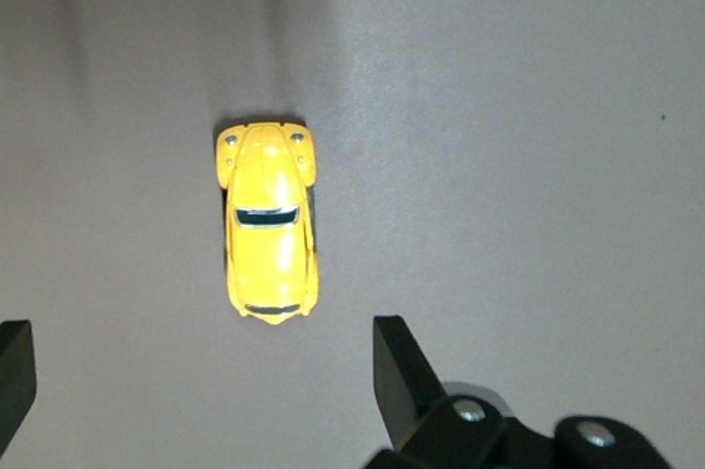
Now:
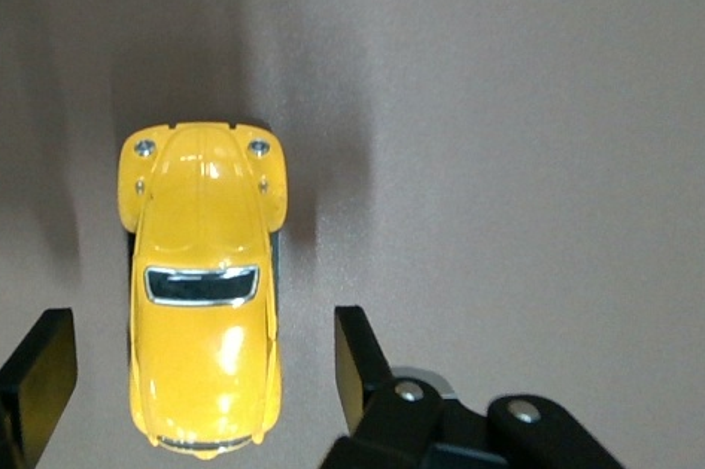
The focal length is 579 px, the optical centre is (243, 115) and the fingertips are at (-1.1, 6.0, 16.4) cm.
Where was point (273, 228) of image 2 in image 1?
[308, 184]
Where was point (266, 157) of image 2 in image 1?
[301, 142]
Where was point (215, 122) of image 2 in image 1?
[271, 122]
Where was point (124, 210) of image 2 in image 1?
[220, 175]
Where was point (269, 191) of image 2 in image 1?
[304, 162]
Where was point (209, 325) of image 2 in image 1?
[272, 238]
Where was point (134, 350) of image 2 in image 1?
[230, 255]
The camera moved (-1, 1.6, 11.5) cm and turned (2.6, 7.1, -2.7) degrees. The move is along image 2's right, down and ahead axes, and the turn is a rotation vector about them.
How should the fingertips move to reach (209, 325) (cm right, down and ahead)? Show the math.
Match in image 1: (272, 238)
Lens distortion: small
Corrected for the turn = (272, 238) rotated by (-2.6, -7.1, 2.7) degrees = (194, 266)
Parallax in y = 266 - 325 = -59 px
Pixels from centre = 266 - 115 = 151 px
Depth = (focal length · move down - pixels from centre · move ahead) / parallax = (579 · 1.6 - 151 · 11.5) / (-59) = (926.4 - 1736.5) / (-59) = -810.1 / (-59) = 13.7 cm
Right of the camera = (x - centre x) · depth / focal length = (209 - 243) · 13.7 / 579 = -0.8 cm
Down from the camera = (y - centre y) · depth / focal length = (325 - 115) · 13.7 / 579 = 5.0 cm
From the fingertips = (right, down, depth) - fingertips = (-0.8, 5.0, 13.7) - (-1.1, 6.0, 16.4) = (0.3, -1.0, -2.7) cm
Between the fingers? maybe
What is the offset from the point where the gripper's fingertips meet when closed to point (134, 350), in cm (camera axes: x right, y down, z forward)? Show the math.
Match in image 1: (230, 255)
Lens distortion: small
Corrected for the turn = (230, 255) rotated by (-2.6, -7.1, 2.7) degrees = (150, 282)
Parallax in y = 282 - 350 = -68 px
Pixels from centre = 282 - 115 = 167 px
Depth = (focal length · move down - pixels from centre · move ahead) / parallax = (579 · 1.6 - 167 · 11.5) / (-68) = (926.4 - 1920.5) / (-68) = -994.1 / (-68) = 14.6 cm
Right of the camera = (x - centre x) · depth / focal length = (134 - 243) · 14.6 / 579 = -2.7 cm
Down from the camera = (y - centre y) · depth / focal length = (350 - 115) · 14.6 / 579 = 5.9 cm
From the fingertips = (right, down, depth) - fingertips = (-2.7, 5.9, 14.6) - (-1.1, 6.0, 16.4) = (-1.6, -0.1, -1.8) cm
Between the fingers? yes
